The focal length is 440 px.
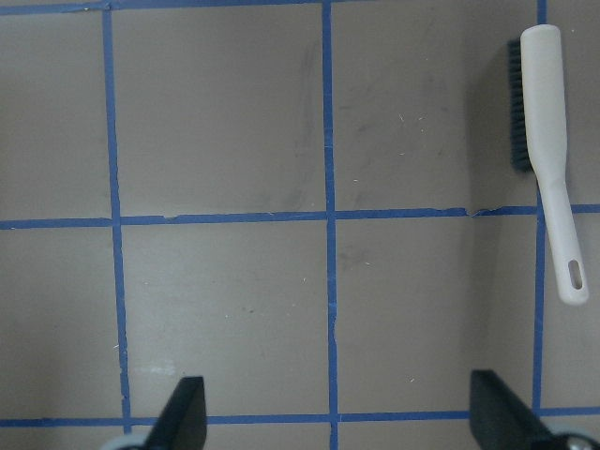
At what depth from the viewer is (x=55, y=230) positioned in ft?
1.63

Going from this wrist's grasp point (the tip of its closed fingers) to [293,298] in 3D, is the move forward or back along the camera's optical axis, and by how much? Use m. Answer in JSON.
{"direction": "forward", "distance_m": 0.340}

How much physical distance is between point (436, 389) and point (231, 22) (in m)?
0.48

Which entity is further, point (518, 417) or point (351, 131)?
point (351, 131)

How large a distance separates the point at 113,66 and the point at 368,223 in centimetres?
33.2

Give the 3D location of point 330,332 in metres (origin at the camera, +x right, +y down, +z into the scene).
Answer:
(0.034, 0.122, 0.503)

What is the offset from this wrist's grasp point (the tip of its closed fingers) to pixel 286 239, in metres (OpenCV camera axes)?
(-0.029, -0.043, 0.334)

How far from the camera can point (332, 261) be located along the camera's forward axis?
496mm

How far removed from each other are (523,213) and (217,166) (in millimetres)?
347

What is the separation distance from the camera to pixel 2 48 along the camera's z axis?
1.571 ft

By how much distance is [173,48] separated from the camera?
477 millimetres

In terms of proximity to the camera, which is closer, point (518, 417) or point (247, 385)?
point (518, 417)

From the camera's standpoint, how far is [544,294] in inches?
19.56

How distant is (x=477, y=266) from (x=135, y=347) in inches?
15.95

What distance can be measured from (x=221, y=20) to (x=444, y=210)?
0.32 meters

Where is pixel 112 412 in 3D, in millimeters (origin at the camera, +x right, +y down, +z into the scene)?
(-223, 221, 514)

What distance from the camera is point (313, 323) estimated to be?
0.50m

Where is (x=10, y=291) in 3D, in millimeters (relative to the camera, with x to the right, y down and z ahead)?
(-337, 75, 503)

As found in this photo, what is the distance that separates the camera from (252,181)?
1.605 feet

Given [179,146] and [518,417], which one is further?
[179,146]

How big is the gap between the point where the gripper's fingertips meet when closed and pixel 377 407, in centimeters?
39.0

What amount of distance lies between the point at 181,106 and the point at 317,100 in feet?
0.49

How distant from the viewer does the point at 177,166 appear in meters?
0.49

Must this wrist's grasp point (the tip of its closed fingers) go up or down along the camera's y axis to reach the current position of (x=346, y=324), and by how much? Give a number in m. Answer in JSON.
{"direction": "down", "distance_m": 0.056}

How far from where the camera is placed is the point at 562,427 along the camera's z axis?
0.51 m
